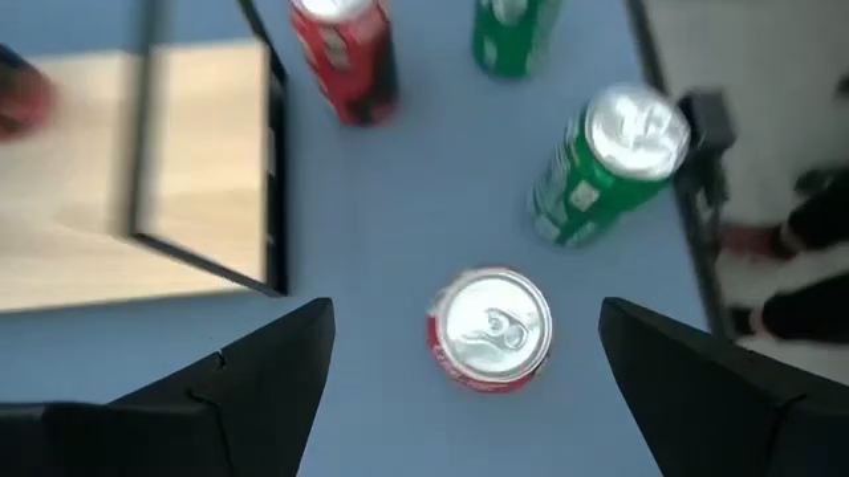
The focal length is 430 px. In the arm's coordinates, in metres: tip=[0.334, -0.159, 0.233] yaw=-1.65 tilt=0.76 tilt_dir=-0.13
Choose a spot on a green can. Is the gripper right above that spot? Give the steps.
Green can: pixel (620, 151)
Going straight down, the gripper lands at: (440, 369)
Offset right in the image: about 0.096 m
Offset up in the image: about 0.109 m
Image right, in the arm's axes = (cos(yaw), sin(yaw)) = (cos(-1.65), sin(-1.65)) = (-0.079, -0.997)
Image up, in the arm's axes = (-sin(yaw), cos(yaw)) = (0.997, -0.079)
Move = offset right * image right + offset up * image up = 0.096 * (-0.079, -0.997) + 0.109 * (0.997, -0.079) = (0.101, -0.104) m
Goal = tip + move = (0.334, -0.159) + (0.101, -0.104) = (0.435, -0.263) m
Distance to move = sqrt(0.101^2 + (-0.104)^2) = 0.145 m
Lined up (within 0.02 m)? 0.145 >= 0.02, so no
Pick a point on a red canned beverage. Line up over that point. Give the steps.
Red canned beverage: pixel (342, 28)
Going straight down, the gripper lands at: (440, 369)
Offset right in the image: about -0.058 m
Offset up in the image: about 0.194 m
Image right, in the arm's axes = (cos(yaw), sin(yaw)) = (cos(-1.65), sin(-1.65)) = (-0.079, -0.997)
Image up, in the arm's axes = (-sin(yaw), cos(yaw)) = (0.997, -0.079)
Move = offset right * image right + offset up * image up = -0.058 * (-0.079, -0.997) + 0.194 * (0.997, -0.079) = (0.198, 0.043) m
Goal = tip + move = (0.334, -0.159) + (0.198, 0.043) = (0.532, -0.116) m
Distance to move = sqrt(0.198^2 + 0.043^2) = 0.203 m
Lined up before moving (within 0.02 m)? 0.203 >= 0.02, so no
